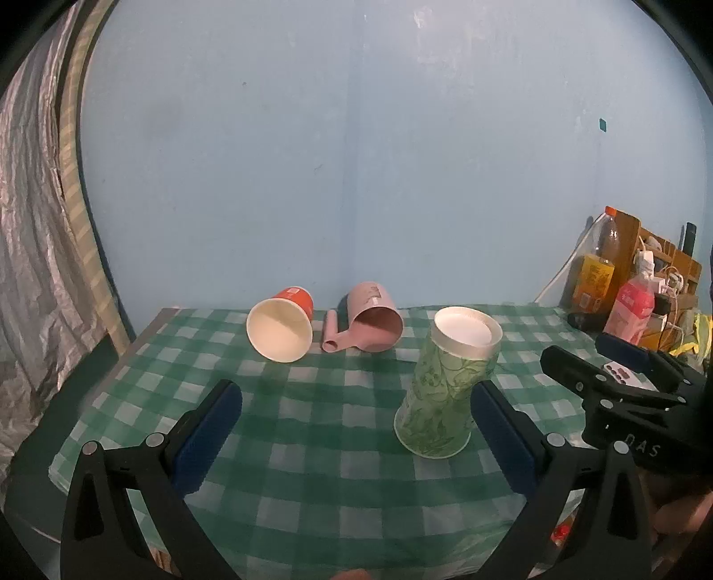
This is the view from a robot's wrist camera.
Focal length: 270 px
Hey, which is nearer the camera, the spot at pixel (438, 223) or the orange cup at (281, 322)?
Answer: The orange cup at (281, 322).
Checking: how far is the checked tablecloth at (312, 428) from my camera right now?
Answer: Approx. 26.0 cm.
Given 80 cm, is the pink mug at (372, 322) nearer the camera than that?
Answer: Yes.
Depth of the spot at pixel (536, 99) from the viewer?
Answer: Approx. 32.4 cm.
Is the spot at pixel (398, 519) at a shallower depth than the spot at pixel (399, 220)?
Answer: Yes.
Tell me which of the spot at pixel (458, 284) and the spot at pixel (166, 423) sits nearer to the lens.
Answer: The spot at pixel (166, 423).
